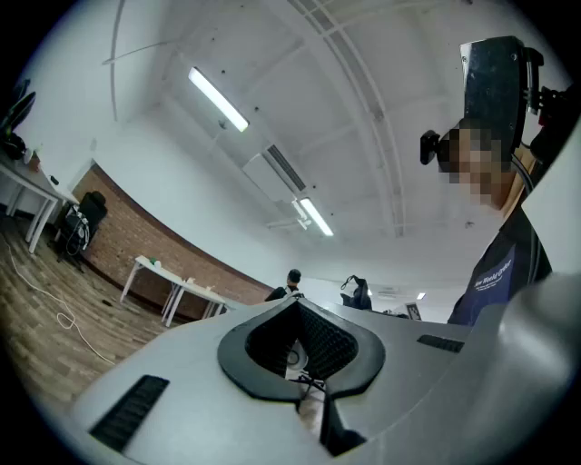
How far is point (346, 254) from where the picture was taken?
approximately 3.92 m
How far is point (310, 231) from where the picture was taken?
approximately 4.13 m
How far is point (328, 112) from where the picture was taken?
approximately 1.71 m
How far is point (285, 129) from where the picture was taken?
approximately 2.13 m
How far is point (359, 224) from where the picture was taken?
approximately 3.55 m
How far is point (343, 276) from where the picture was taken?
approximately 3.69 m
